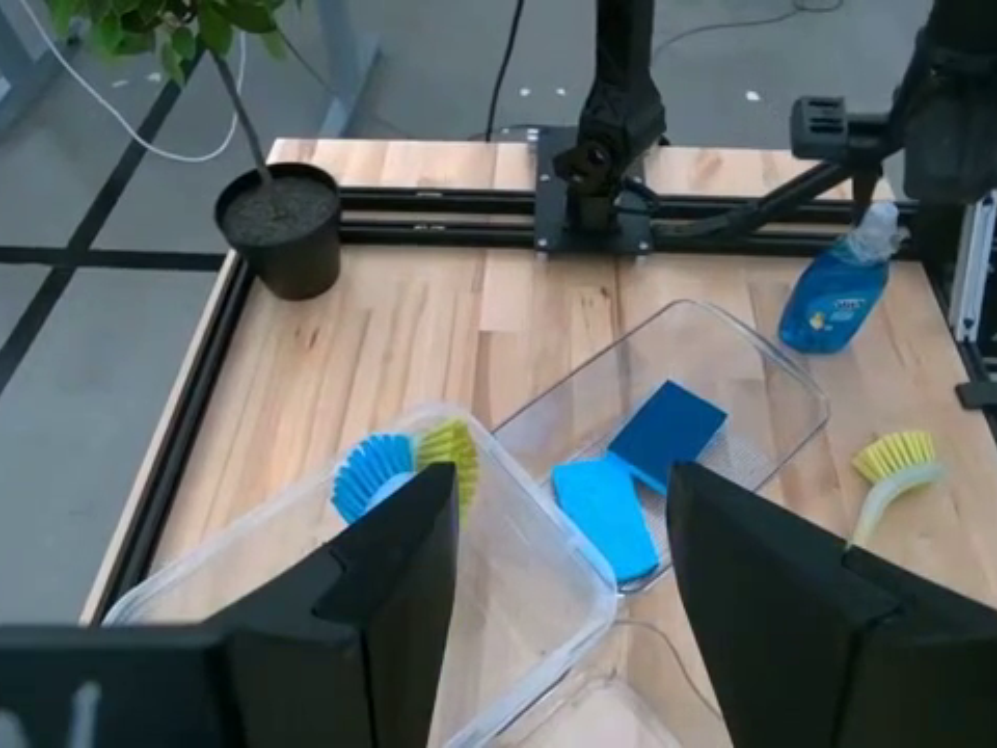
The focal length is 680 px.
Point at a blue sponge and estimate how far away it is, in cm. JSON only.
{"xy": [595, 487], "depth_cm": 55.4}
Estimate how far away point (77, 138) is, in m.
2.296
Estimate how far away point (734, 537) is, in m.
0.080
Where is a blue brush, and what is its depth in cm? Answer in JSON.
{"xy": [379, 466], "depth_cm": 40.9}
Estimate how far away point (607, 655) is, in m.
0.500
